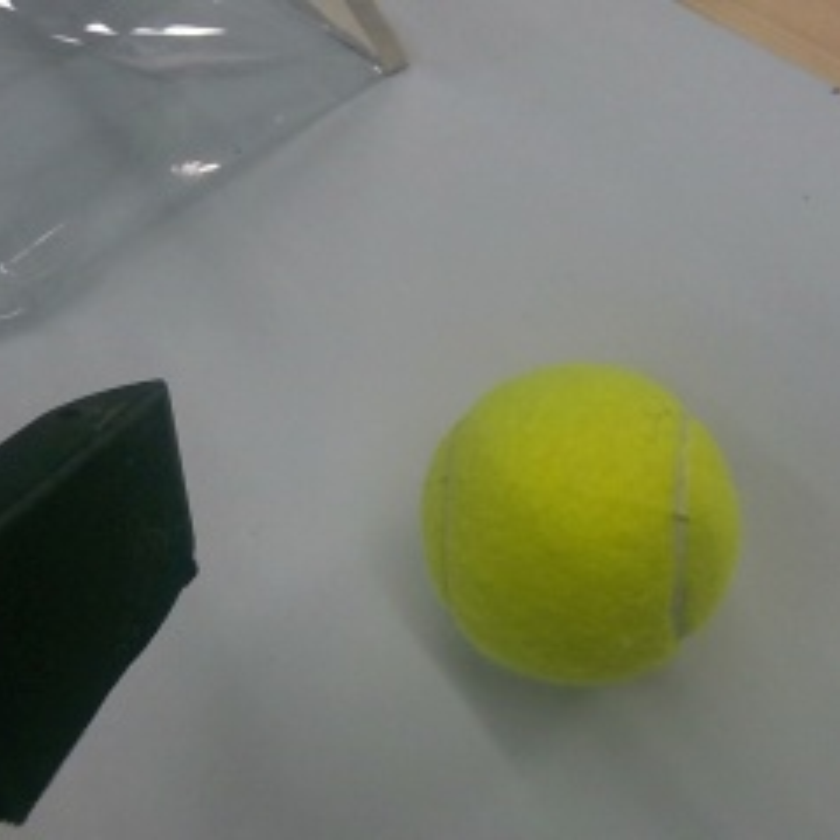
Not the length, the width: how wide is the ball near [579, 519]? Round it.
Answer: About 0.06 m
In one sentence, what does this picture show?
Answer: The picture shows a tennis ball on a pale grey surface, with a clear plastic item and a dark angular object partly in view on the left.
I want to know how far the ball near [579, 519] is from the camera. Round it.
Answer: About 0.13 m
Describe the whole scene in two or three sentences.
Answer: A bright yellow-green tennis ball rests on a plain pale grey surface. A shiny, see-through plastic item with a beige edge is partly visible at the top left, and a dark, angular object juts in from the left. A bit of light wood-coloured surface shows in the top right corner.
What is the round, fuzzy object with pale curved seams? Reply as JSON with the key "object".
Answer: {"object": "tennis ball"}
